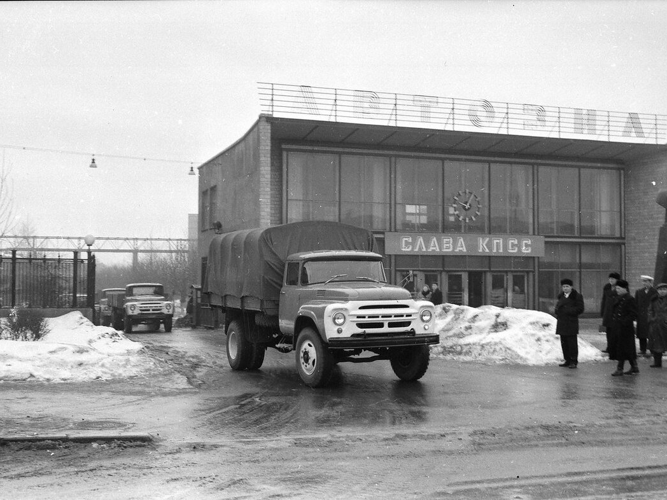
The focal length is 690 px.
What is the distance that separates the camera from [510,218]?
35111 millimetres

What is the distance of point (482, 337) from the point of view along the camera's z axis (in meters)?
17.7

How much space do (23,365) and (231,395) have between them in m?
4.47

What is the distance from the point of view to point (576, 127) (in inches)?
1355

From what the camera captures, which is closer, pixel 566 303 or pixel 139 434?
pixel 139 434

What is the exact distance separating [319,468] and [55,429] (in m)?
3.50

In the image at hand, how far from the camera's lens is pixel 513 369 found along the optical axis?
14.9 meters

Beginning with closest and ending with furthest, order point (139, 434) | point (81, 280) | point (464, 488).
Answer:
point (464, 488) → point (139, 434) → point (81, 280)

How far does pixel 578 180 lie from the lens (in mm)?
36397

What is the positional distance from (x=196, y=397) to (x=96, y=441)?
11.6 feet

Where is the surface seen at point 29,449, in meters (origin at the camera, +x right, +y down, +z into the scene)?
(-3.29, 2.16, 7.35)

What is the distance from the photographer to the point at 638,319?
48.8 ft

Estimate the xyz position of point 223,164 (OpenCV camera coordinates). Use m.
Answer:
(-5.55, -4.33, 34.56)

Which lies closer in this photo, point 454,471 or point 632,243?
point 454,471

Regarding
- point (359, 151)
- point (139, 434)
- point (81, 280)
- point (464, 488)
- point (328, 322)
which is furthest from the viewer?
point (359, 151)

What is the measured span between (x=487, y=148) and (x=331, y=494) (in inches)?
1192

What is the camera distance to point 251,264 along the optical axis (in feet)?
46.6

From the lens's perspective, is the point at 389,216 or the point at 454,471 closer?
the point at 454,471

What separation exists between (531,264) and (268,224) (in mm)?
14399

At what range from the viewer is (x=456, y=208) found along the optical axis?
34132 millimetres

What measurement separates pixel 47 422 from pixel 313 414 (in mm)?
3480

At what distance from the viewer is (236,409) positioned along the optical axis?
395 inches

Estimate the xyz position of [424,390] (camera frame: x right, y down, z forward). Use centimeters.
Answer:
(156, 241, 1184)
